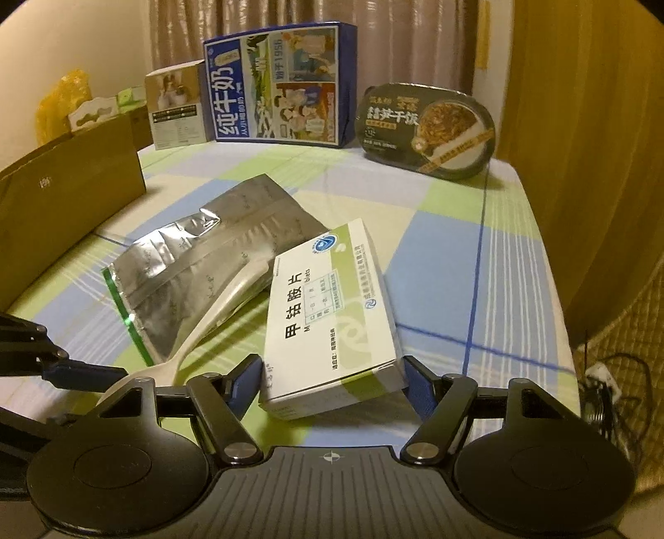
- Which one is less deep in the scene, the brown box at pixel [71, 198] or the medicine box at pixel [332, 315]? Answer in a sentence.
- The medicine box is nearer.
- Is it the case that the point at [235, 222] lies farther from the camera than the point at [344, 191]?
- No.
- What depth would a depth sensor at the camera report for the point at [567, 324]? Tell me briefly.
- About 61.7 cm from the camera.
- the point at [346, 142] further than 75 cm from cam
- No.
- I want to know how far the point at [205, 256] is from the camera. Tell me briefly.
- Looks like 19.9 cm.
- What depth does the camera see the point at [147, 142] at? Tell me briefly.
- Estimated at 108.2 cm.
